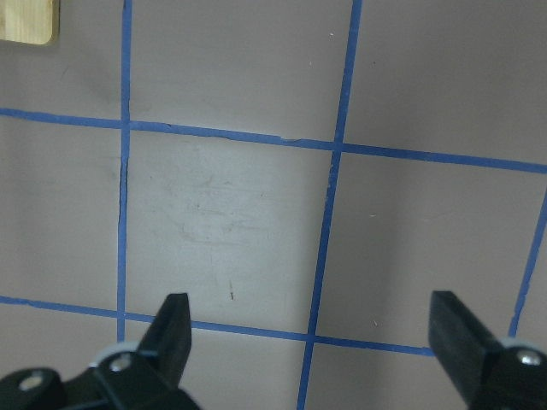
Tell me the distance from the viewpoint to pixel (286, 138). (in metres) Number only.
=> 0.443
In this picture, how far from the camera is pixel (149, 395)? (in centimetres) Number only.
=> 8.1
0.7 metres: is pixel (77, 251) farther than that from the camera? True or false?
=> false
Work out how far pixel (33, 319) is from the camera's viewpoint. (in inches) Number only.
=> 20.1
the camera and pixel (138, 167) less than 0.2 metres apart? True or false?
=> false
